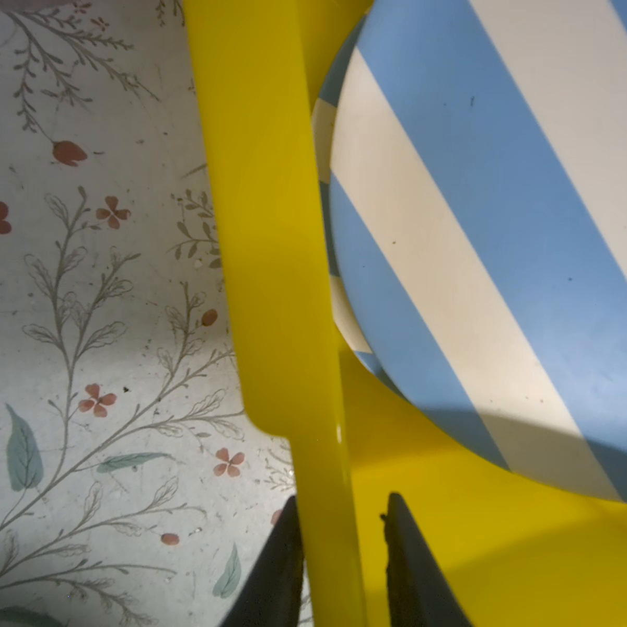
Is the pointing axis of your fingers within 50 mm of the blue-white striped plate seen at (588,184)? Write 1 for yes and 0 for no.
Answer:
0
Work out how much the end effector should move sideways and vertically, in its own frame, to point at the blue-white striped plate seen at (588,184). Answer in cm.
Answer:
right by 7.1, up by 7.4
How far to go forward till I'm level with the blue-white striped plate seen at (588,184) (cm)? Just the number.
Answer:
4.2
